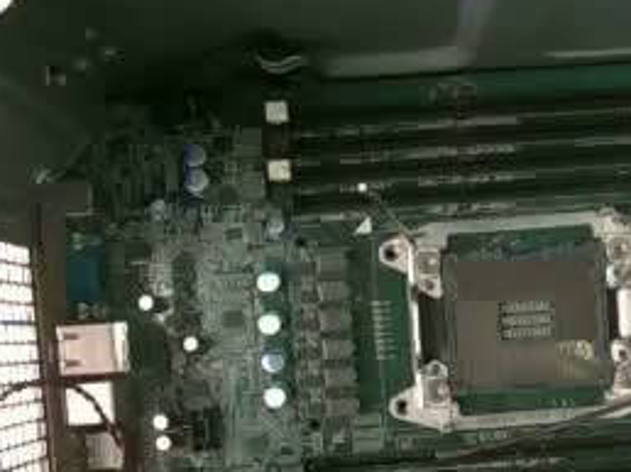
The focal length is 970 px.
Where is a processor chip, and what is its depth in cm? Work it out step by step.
Location: (524, 316)
Opposite edges: (447, 324), (606, 315)
Apparent span = √((606 − 447)² + (324 − 315)²) = 159 px
Real span ≈ 5.8 cm
Depth = focal length × real span / apparent span = 970 × 5.8 / 159 = 35.4 cm
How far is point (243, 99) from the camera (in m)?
0.346
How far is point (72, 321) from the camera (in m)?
0.336
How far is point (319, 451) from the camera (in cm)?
35.1
